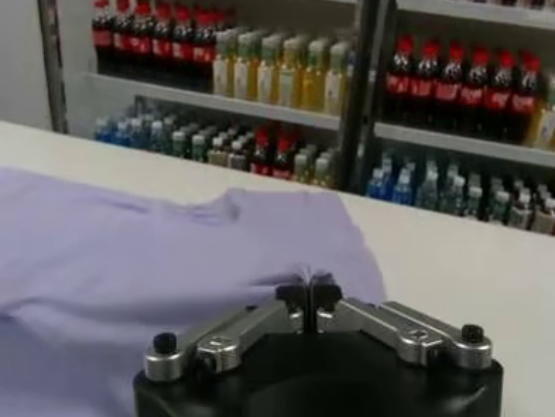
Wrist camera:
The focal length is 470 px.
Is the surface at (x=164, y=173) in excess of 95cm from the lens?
No
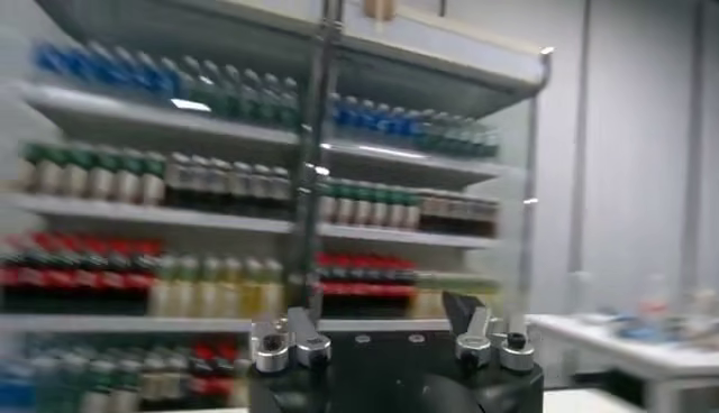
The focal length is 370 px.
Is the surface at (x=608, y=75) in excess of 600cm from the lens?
No
